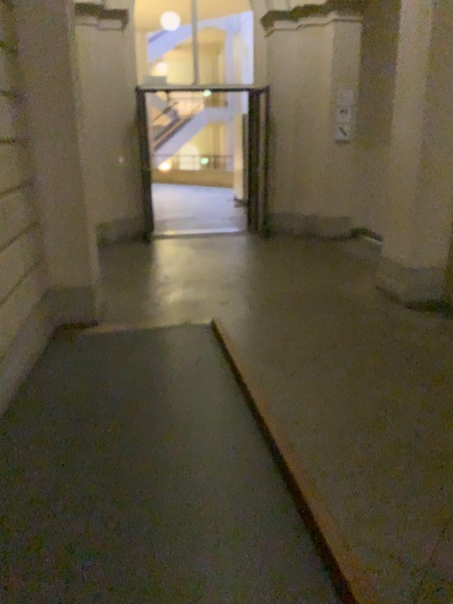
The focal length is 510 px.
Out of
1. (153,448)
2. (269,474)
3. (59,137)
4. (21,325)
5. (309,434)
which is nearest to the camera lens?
(269,474)

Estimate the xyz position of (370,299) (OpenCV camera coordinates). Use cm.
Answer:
(133, 4, 466)

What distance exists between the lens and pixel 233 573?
1.45 metres

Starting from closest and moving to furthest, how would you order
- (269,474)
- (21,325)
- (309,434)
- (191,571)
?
(191,571) < (269,474) < (309,434) < (21,325)

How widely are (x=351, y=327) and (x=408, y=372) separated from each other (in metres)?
0.82

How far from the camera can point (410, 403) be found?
9.43 ft

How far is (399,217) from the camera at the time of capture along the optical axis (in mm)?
4406

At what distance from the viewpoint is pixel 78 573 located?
57.6 inches

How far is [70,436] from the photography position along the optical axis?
7.48 feet

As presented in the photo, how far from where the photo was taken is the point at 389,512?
2.05 meters

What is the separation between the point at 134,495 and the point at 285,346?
79.7 inches

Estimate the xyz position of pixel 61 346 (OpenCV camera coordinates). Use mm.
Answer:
(-1147, 360, 3541)

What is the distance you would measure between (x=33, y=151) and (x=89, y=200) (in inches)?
32.1

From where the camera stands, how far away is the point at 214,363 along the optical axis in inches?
124

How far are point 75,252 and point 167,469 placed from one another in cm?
246

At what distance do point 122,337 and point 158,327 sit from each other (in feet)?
1.10

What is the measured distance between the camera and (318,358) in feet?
11.4

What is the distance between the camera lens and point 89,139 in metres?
4.55

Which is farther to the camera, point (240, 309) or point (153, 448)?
point (240, 309)

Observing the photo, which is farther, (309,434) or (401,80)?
(401,80)

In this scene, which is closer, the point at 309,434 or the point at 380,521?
the point at 380,521

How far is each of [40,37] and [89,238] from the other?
145 centimetres

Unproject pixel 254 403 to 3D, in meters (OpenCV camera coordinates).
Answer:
(0.14, 0.51, 2.40)
